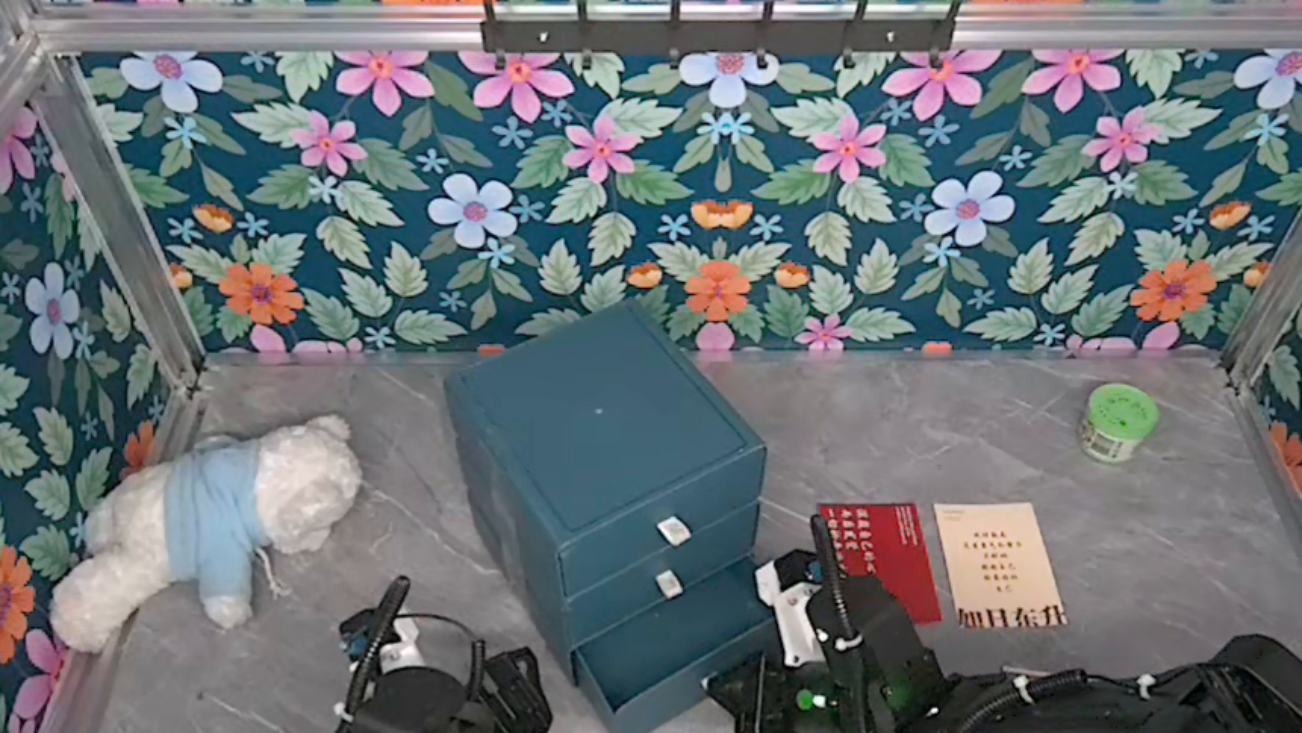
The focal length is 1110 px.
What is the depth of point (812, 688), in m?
0.826
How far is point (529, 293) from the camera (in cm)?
119.4
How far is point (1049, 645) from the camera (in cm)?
100.7
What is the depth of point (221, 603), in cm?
98.5
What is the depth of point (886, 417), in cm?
117.6
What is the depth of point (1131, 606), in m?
1.032
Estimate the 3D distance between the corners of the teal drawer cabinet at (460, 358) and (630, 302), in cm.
15.0
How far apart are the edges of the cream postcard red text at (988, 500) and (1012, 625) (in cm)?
13.3
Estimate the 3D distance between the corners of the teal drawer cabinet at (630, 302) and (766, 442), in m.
0.182
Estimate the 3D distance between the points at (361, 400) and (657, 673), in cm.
48.6
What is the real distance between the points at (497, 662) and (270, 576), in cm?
34.8
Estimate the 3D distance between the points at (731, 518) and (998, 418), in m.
0.410
